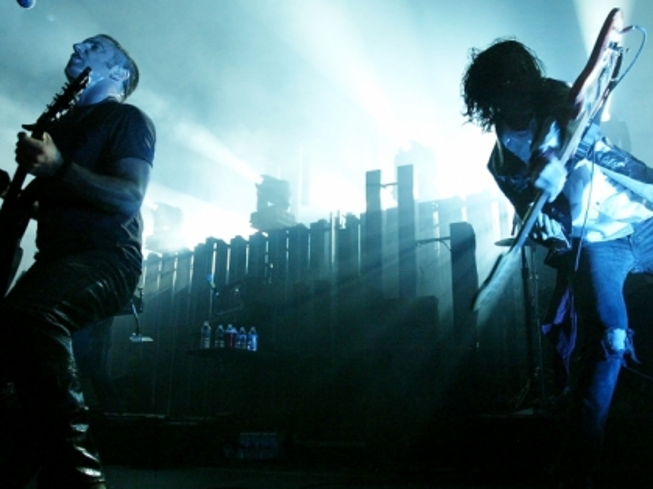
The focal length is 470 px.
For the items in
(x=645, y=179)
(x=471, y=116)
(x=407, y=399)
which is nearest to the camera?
(x=645, y=179)

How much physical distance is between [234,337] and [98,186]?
7010 mm

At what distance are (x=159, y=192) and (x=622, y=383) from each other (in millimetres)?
13286

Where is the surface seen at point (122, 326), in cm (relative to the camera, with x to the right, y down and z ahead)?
(-519, 211, 1234)

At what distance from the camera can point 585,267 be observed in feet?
7.12

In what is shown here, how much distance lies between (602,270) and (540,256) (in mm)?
5301

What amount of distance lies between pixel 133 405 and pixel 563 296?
10.7m

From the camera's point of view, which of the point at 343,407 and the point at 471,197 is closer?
the point at 343,407

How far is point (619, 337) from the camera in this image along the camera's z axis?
2054 mm

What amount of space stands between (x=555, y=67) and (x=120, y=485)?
8405 millimetres

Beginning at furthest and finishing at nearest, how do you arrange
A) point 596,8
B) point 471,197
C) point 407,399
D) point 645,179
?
point 471,197
point 596,8
point 407,399
point 645,179

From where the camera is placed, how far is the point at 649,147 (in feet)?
30.5

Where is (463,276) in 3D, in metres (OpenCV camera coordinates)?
(1.70, 0.40, 5.62)

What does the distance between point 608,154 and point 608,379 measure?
1092mm

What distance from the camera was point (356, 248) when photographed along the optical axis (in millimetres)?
10916

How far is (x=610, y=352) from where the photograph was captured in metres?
2.07

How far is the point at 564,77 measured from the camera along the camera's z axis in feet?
26.0

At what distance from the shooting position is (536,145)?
2150mm

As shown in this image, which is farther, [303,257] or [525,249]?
[303,257]

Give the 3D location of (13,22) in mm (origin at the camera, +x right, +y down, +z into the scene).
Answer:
(-5233, -3728, 8366)

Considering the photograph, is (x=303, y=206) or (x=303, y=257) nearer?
(x=303, y=257)

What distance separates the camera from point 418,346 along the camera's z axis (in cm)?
467

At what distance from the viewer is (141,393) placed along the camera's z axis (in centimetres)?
1093
